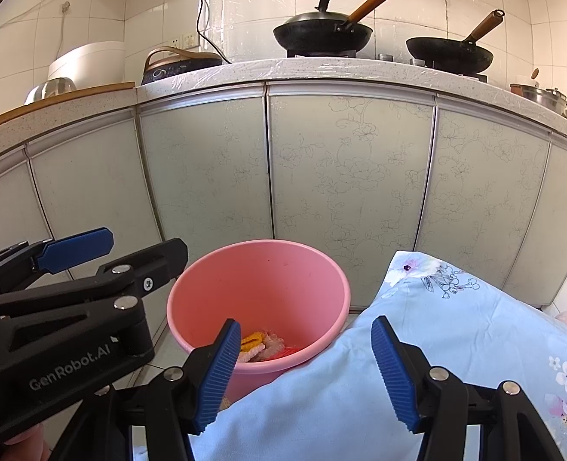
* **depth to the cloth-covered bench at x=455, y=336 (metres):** 0.228
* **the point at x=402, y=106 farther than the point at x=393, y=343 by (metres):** 0.420
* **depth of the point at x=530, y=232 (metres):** 0.558
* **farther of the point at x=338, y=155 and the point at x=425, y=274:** point at x=338, y=155
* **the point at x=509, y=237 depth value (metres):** 0.586
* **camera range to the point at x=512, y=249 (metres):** 0.600
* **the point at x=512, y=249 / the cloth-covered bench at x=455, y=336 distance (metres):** 0.646
